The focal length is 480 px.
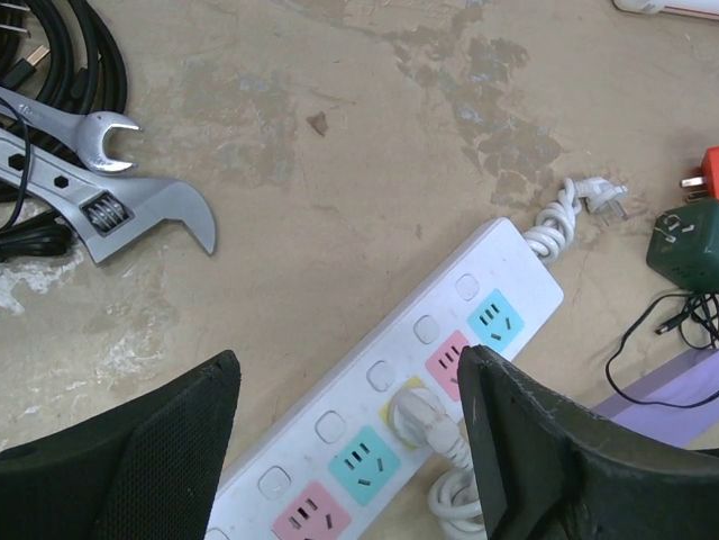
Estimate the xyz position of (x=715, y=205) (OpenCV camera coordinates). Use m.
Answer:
(0.287, -0.052, 0.372)

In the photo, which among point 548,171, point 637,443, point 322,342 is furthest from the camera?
point 548,171

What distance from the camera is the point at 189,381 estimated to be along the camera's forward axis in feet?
0.38

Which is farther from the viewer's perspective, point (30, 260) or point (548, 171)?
point (548, 171)

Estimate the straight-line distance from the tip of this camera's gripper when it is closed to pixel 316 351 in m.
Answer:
0.16

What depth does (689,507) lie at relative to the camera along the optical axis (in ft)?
0.15

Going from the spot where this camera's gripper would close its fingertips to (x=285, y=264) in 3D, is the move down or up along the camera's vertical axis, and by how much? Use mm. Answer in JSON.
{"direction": "up", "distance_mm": 29}

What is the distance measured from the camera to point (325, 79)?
33.8 centimetres

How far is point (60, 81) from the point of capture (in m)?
0.27

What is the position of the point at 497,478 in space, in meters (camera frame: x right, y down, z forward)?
(0.033, 0.050, 0.113)

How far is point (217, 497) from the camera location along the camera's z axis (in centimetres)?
25.2

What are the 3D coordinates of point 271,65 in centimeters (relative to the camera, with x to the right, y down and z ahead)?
(-5.9, -13.6, 32.6)

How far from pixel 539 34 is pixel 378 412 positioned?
346mm

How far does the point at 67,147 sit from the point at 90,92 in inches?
1.31

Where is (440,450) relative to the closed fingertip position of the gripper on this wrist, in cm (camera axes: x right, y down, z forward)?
(4.6, 7.4, 11.5)

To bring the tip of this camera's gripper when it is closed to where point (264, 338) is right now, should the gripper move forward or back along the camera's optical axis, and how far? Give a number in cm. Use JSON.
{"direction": "forward", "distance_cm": 15.1}

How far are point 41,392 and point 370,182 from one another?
22.9 cm

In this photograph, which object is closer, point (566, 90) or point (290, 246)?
point (290, 246)

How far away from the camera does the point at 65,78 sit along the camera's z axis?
0.27m

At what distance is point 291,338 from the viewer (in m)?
0.30

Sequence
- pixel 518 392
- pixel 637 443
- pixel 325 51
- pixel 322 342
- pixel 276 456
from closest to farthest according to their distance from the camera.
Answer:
pixel 637 443
pixel 518 392
pixel 276 456
pixel 322 342
pixel 325 51

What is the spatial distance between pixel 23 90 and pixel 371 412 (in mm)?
264

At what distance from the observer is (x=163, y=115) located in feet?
0.98

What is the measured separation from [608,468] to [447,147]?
32.5cm

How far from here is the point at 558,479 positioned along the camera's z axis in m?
0.08

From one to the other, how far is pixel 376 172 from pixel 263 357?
14.7 cm

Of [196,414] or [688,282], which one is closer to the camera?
[196,414]
